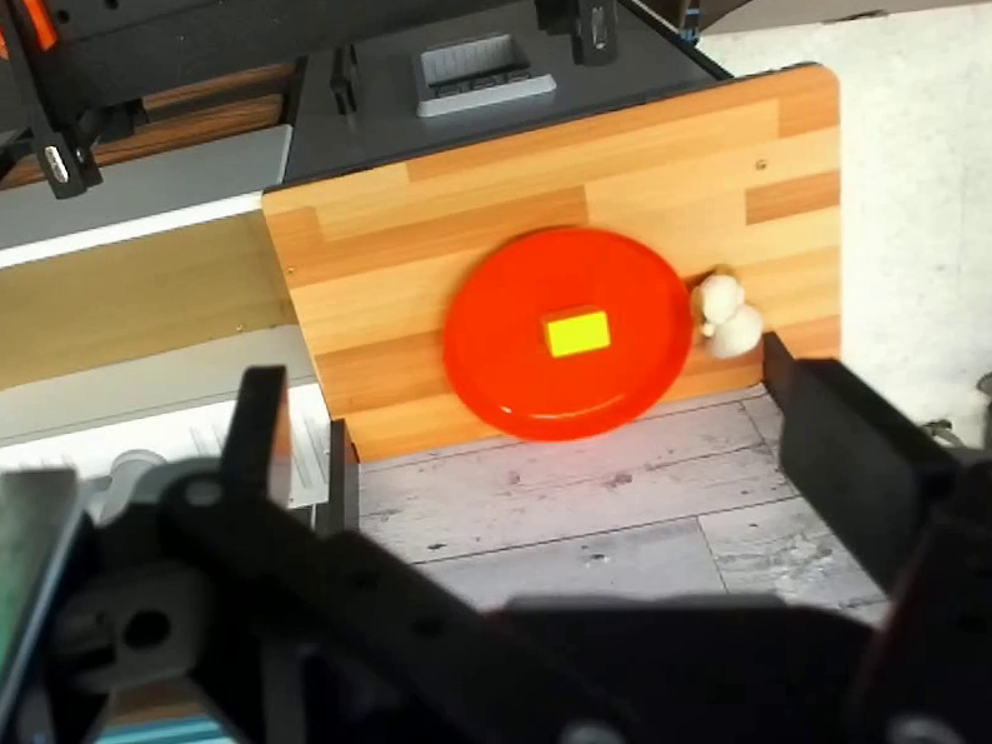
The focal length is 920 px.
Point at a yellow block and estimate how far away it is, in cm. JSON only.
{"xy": [577, 335], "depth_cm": 68.9}
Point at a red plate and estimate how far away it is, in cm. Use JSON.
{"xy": [571, 273], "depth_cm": 67.0}
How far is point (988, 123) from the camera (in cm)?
120.4
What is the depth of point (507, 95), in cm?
72.4
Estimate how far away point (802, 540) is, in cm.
60.9
